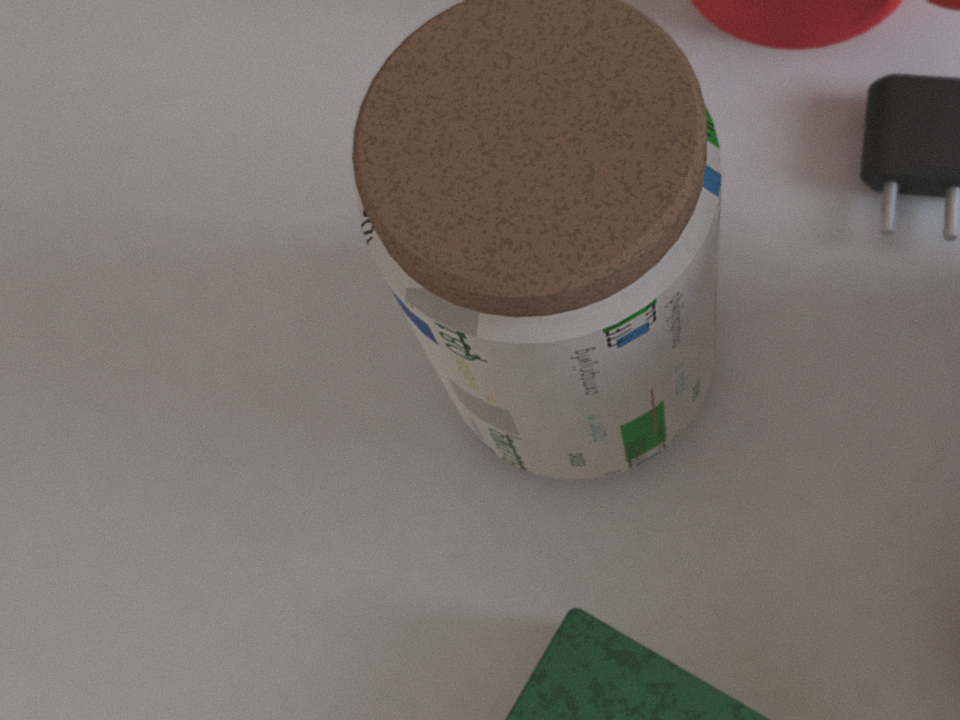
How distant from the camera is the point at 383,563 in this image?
388 millimetres

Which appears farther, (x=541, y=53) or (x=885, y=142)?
(x=885, y=142)

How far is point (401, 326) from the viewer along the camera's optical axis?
0.416 metres

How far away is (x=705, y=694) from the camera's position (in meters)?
0.325

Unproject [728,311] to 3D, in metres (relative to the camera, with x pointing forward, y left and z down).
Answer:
(0.399, -0.080, -0.016)

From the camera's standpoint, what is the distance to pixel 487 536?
38.6cm

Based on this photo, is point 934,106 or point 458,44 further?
point 934,106

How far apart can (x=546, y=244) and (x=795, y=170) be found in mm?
181

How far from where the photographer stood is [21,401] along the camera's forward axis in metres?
0.429

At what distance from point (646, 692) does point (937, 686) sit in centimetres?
8.8

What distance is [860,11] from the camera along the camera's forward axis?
0.413 m

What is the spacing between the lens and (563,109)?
0.894ft

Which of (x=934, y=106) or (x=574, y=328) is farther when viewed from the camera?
(x=934, y=106)

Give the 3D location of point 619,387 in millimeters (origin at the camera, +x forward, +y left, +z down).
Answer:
(312, -35, 7)

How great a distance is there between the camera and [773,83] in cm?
42.6

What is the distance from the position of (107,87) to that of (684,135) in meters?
0.281

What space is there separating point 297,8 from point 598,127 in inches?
9.28

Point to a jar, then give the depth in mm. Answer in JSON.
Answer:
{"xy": [549, 224], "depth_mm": 263}
